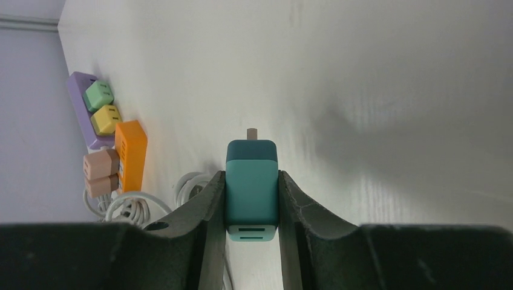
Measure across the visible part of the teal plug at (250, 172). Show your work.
Actual size ≈ 5.9 cm
Opposite edges: (250, 128), (252, 240)
Size in the image = sqrt((252 - 250)^2 + (240 - 128)^2) = 112 px
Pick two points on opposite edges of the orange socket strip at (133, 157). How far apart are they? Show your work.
Actual size ≈ 3.8 cm
Opposite edges: (119, 157), (144, 157)
Size in the image = 144 - 119 = 25 px
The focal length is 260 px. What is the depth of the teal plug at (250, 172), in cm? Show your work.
Distance = focal length * actual size / size in the image = 260 * 5.9 / 112 = 13.7 cm
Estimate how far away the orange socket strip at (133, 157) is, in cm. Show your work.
Distance = focal length * actual size / size in the image = 260 * 3.8 / 25 = 39.5 cm
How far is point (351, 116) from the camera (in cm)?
14.8
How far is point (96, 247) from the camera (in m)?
0.03
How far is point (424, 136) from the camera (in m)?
0.12
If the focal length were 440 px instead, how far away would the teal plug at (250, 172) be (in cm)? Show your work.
Distance = focal length * actual size / size in the image = 440 * 5.9 / 112 = 23.2 cm
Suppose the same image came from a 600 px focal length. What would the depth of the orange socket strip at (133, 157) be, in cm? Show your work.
Distance = focal length * actual size / size in the image = 600 * 3.8 / 25 = 91.2 cm
